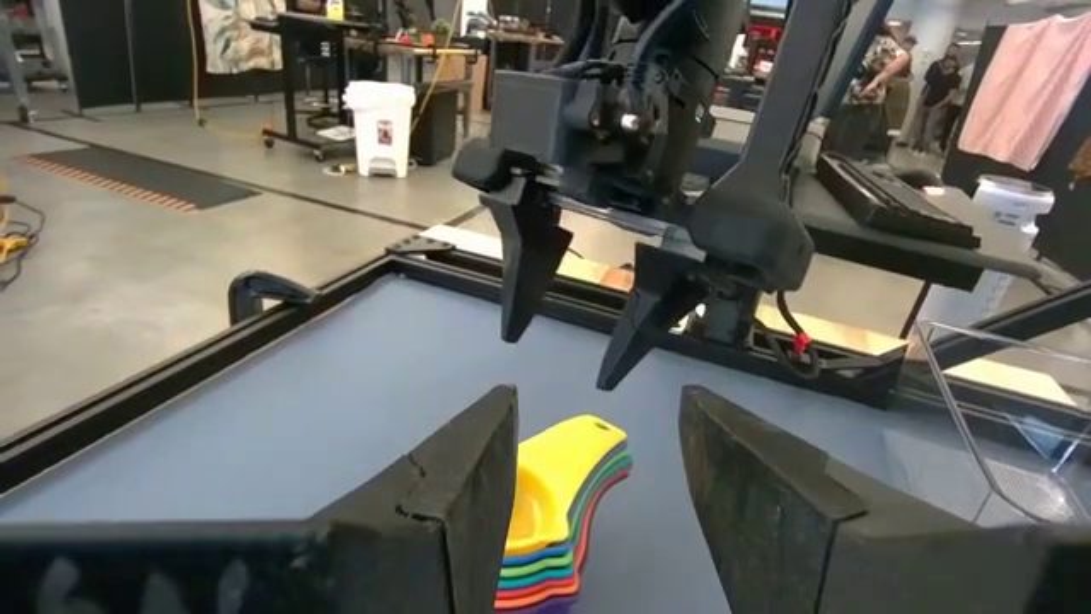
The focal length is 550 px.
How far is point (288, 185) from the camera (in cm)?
354.2
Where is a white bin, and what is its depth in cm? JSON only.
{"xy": [380, 103], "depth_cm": 365.4}
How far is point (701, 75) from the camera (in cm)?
25.8
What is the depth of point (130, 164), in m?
3.545
